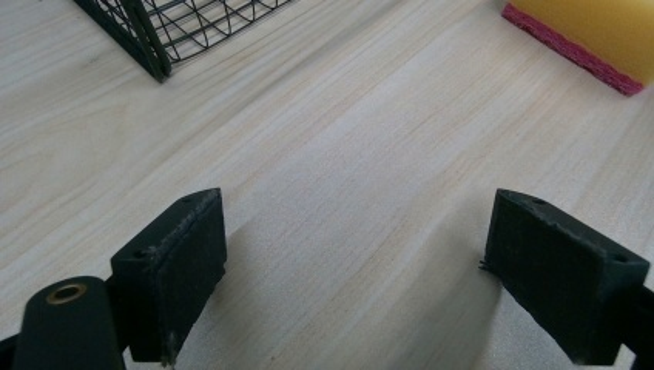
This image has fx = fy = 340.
Relative to the camera, the sponge seen at (594, 34) sits at a depth of 137 mm.
In the depth comparison of pixel (374, 276) and pixel (64, 84), the closer one is pixel (374, 276).
Pixel (57, 70) appears at a camera distance of 143 mm.
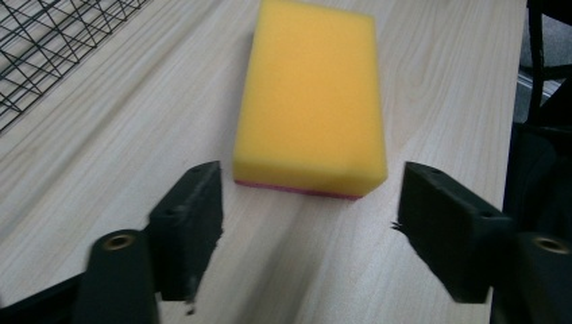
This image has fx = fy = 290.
Relative to the camera, the yellow rectangular foam sponge seen at (313, 95) sits at a depth of 144 mm.
In the depth comparison of pixel (408, 223) and pixel (567, 195), the closer one is pixel (408, 223).
Pixel (386, 177) appears at a camera distance of 133 mm.
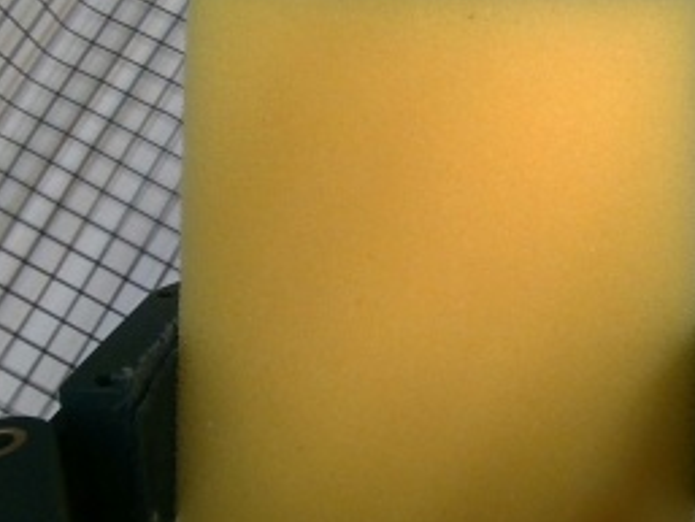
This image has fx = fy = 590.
Relative to the camera, the sponge seen at (444, 285) sits at a depth of 72 mm.
In the depth comparison of pixel (385, 104) and pixel (1, 166), the closer one is pixel (385, 104).
Pixel (220, 242) appears at a camera distance of 73 mm.
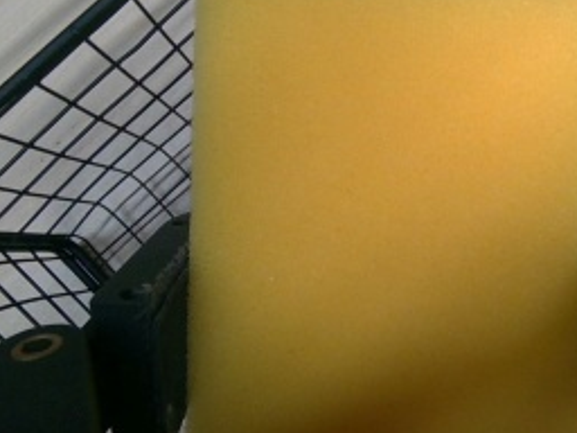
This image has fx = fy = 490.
Relative to the camera, pixel (64, 5) sits at a depth of 181 mm.
Pixel (149, 192) appears at a camera distance of 171 mm.
